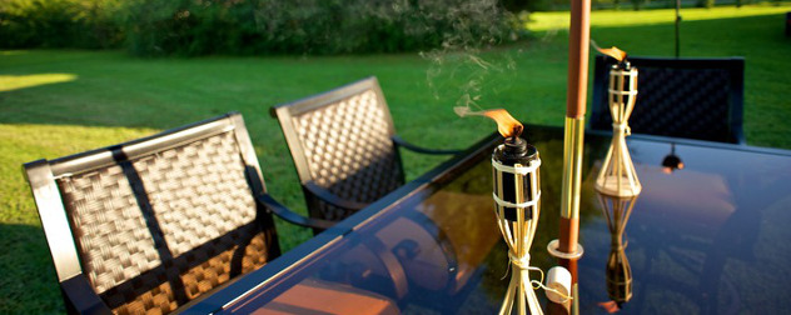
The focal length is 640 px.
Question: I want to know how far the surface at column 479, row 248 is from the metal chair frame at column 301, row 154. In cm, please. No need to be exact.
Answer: Estimated: 87 centimeters.

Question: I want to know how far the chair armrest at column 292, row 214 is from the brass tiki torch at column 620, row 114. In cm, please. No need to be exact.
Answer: Estimated: 104 centimeters.

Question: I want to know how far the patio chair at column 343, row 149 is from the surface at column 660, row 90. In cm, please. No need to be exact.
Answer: Estimated: 140 centimeters.

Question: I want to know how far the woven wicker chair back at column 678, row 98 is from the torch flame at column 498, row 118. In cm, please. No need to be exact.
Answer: Estimated: 193 centimeters.

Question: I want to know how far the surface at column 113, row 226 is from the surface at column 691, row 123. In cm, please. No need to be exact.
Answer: Estimated: 229 centimeters.

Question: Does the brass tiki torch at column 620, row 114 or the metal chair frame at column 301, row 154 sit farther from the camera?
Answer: Probably the metal chair frame.

